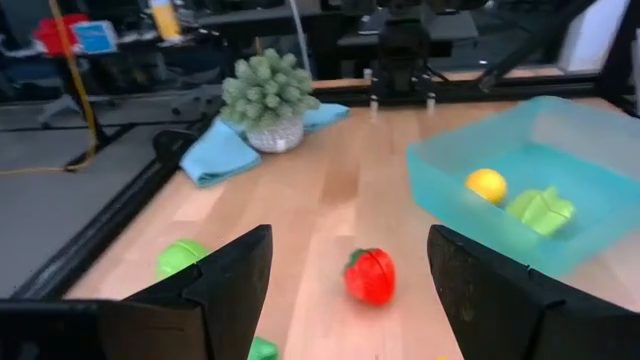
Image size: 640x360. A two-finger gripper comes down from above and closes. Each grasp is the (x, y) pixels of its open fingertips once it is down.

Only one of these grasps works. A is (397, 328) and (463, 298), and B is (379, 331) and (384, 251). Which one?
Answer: B

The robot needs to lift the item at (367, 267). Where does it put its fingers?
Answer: [[331, 285], [406, 286]]

